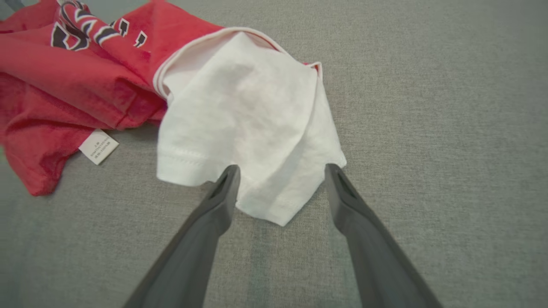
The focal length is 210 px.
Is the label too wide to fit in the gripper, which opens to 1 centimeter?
yes
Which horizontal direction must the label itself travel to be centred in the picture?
right
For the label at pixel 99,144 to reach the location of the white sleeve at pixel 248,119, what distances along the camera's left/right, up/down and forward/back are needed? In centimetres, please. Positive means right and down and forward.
14.4, -1.2, -6.7
